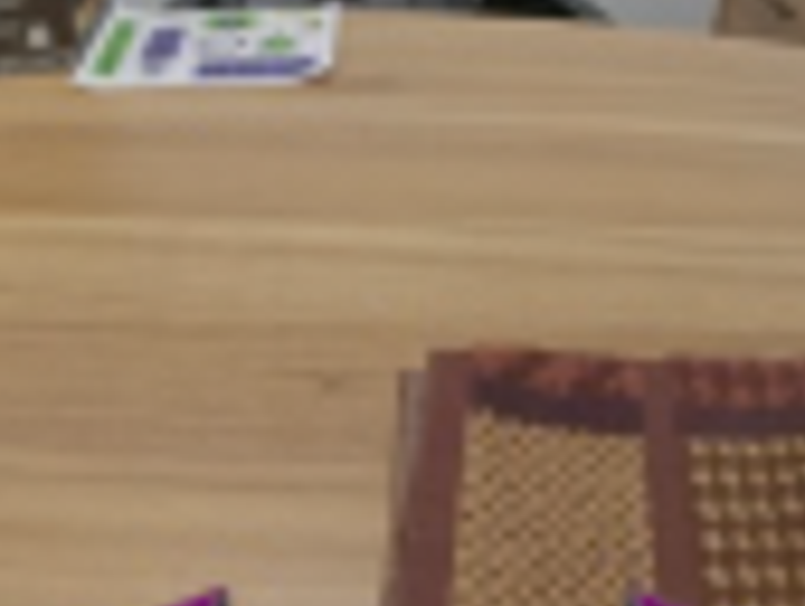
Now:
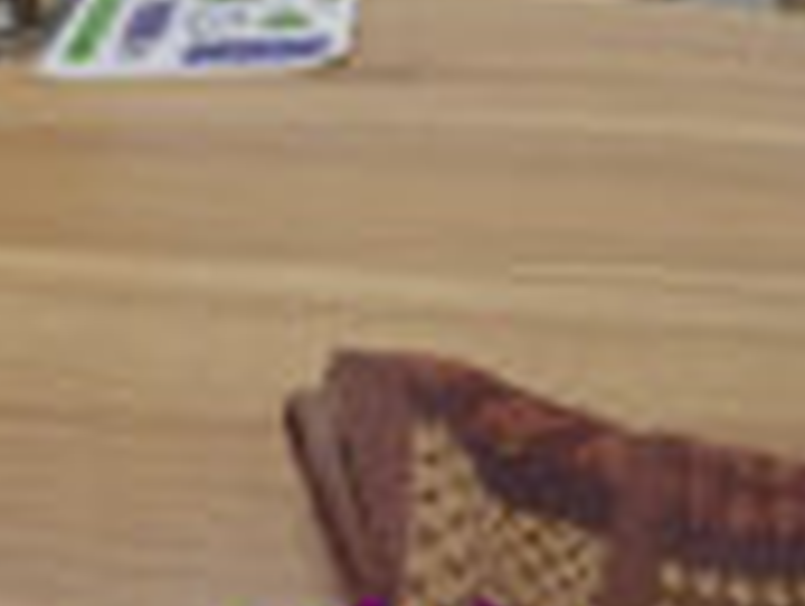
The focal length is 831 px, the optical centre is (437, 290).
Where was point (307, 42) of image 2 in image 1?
[298, 61]
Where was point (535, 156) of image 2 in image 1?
[486, 146]
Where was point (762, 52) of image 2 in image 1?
[675, 65]
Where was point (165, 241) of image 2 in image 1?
[198, 208]
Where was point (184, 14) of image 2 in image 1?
[193, 38]
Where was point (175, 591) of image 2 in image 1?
[226, 442]
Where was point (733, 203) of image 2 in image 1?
[645, 178]
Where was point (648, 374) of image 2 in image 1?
[576, 294]
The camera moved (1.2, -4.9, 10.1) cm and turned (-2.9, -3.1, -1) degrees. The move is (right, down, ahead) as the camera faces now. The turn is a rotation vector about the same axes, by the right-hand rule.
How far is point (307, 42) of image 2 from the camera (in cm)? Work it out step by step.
Same point in image 1: (298, 61)
Lens distortion: too large to triangulate
Depth by eye ≈ 48.2 cm
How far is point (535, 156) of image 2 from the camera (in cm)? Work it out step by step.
Same point in image 1: (486, 146)
Lens distortion: small
With the camera's turn undone = (486, 146) rotated by (2.9, 3.1, 1) degrees = (535, 103)
Shift in y = 103 - 156 = -53 px
Pixels from centre = 103 - 290 = -187 px
Depth = (focal length · move down - pixels from centre · move ahead) / shift = (831 · (-4.9) - (-187) · 10.1) / (-53) = (-4071.9 - (-1888.7)) / (-53) = -2183.2 / (-53) = 41.2 cm
